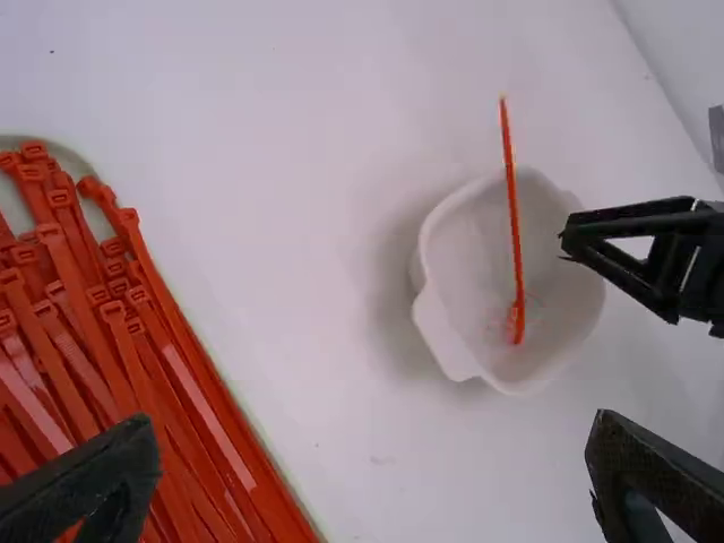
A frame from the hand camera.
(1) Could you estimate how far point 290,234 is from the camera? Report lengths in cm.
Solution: 27.9
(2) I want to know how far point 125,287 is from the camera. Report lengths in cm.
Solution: 20.8
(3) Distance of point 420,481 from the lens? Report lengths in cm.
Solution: 27.6
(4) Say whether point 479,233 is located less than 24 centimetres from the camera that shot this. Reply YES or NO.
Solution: NO
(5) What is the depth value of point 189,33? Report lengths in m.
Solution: 0.285
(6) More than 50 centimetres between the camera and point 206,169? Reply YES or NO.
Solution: NO
